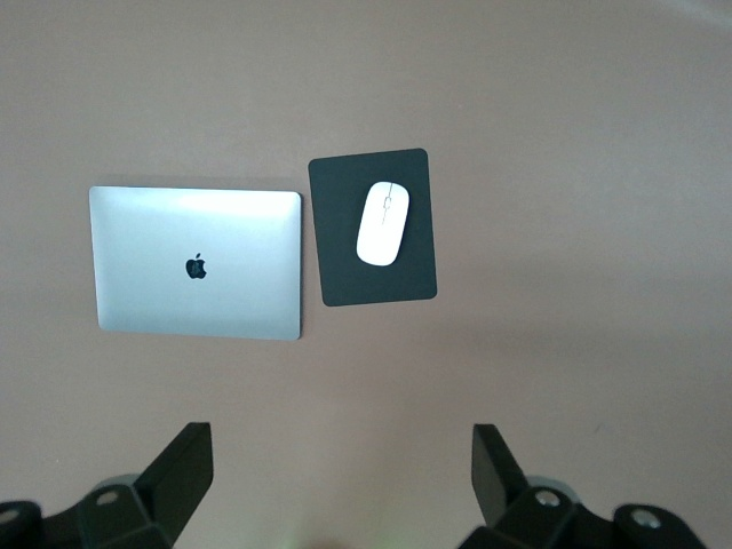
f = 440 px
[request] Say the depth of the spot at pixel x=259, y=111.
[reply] Approximately 60.4 cm
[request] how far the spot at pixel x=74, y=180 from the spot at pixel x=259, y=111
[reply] Approximately 28.6 cm
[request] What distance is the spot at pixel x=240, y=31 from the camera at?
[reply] Approximately 58.8 cm
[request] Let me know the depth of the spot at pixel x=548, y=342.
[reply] Approximately 63.7 cm
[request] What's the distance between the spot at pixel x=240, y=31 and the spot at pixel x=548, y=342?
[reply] Approximately 60.5 cm
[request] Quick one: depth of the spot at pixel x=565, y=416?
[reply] Approximately 65.4 cm
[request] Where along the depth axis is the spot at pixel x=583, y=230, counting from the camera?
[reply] Approximately 60.9 cm
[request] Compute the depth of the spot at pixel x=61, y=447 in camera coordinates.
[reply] Approximately 70.0 cm
